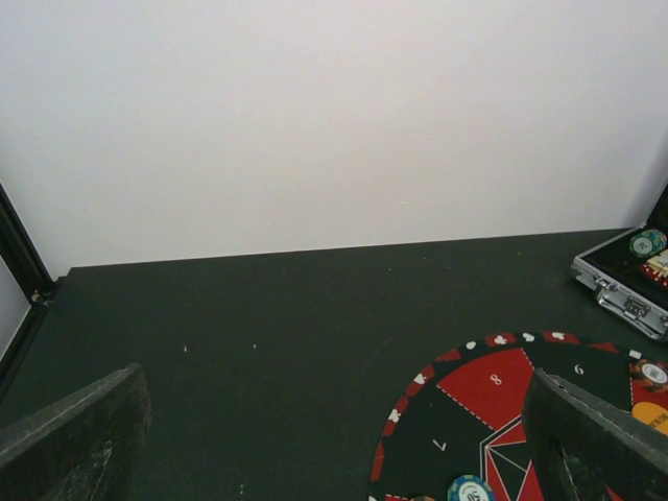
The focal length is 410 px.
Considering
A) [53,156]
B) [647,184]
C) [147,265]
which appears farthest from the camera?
[647,184]

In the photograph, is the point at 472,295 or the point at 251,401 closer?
the point at 251,401

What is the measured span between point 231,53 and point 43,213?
1.122 ft

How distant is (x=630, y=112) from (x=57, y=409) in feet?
2.522

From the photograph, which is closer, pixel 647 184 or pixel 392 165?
pixel 392 165

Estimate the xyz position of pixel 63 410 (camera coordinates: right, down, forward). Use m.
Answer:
(-0.049, 0.028, 0.072)

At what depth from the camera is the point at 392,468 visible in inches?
15.80

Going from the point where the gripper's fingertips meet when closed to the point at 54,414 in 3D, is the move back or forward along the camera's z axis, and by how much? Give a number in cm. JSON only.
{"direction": "back", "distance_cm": 2.5}

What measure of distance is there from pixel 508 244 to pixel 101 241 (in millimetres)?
650

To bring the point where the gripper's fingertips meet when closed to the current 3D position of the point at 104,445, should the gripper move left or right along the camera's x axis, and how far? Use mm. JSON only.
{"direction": "left", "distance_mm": 46}

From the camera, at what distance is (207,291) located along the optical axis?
58.6cm

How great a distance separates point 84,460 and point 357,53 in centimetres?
51.2

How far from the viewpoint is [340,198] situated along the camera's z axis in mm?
620

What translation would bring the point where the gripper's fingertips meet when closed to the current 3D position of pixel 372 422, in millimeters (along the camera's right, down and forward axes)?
(38, 150, 344)

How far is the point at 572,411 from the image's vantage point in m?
0.075

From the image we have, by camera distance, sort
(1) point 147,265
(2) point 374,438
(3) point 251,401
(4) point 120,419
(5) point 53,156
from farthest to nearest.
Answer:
(1) point 147,265, (5) point 53,156, (3) point 251,401, (2) point 374,438, (4) point 120,419

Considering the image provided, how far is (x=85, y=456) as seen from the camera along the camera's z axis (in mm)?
74

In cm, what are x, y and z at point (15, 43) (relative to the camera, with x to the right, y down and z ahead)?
(-34.3, -22.4, 43.4)

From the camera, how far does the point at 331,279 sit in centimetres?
61.8

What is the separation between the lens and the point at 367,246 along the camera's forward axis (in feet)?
2.239

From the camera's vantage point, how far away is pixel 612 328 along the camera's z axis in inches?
21.98

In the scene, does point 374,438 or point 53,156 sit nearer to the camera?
point 374,438

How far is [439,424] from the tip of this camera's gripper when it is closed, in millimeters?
392

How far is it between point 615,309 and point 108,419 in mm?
670

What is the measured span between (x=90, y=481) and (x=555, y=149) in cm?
70.4

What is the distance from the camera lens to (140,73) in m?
0.471

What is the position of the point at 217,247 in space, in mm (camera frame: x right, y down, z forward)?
(-185, -7, 639)
